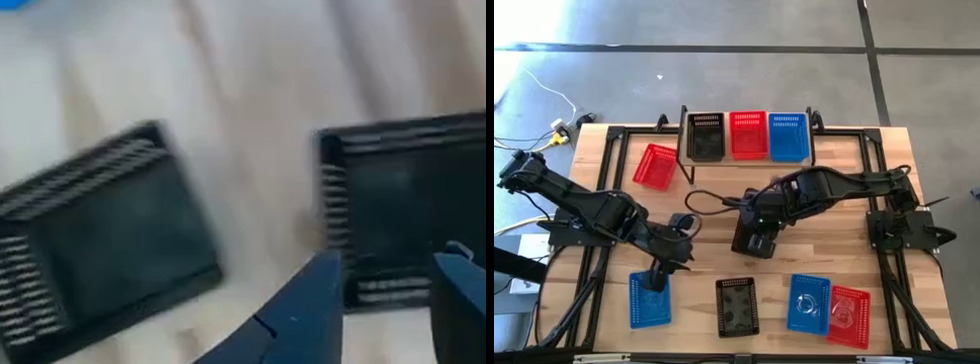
the black basket at (450, 204) range from camera:
13.6 inches
distance camera to the spot at pixel (114, 108):
16.0 inches
the spot at pixel (250, 267) camera distance:
14.9 inches
the spot at pixel (274, 285) distance from viewpoint:
14.7 inches
the spot at pixel (291, 100) range from camera:
14.8 inches
the spot at pixel (332, 207) camera range:
13.4 inches
the spot at pixel (205, 36) camera range:
15.5 inches
